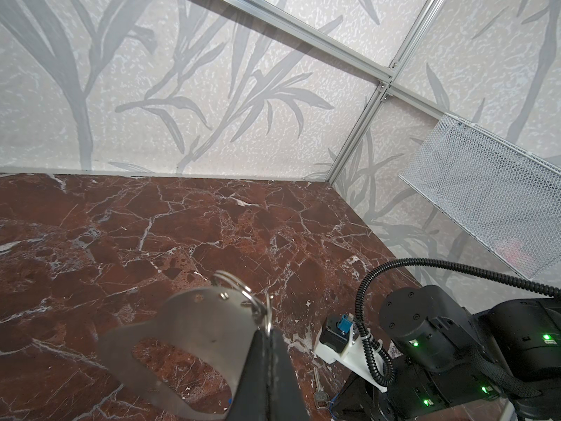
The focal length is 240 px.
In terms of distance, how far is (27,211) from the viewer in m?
0.377

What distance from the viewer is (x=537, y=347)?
225mm

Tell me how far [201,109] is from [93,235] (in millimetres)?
350

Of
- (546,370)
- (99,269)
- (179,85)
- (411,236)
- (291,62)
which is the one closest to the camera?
(546,370)

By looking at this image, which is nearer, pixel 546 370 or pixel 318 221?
pixel 546 370

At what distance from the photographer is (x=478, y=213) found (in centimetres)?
62.5

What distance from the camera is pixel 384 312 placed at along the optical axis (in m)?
0.279

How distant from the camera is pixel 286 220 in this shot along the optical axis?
0.662 metres

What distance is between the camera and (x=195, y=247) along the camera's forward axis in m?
0.469

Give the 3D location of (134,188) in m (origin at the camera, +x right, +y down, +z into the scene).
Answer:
(-0.329, -0.046, 0.512)

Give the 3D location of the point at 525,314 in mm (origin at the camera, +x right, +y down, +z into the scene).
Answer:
(238, 95, 245)

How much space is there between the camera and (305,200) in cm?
78.1

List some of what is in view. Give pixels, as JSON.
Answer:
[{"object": "keyring", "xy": [202, 327]}]

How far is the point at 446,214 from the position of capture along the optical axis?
0.648m

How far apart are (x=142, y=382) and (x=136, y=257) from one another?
0.187 metres

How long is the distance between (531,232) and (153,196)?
847 mm

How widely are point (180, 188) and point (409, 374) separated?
0.543 m

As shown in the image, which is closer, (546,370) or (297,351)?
(546,370)
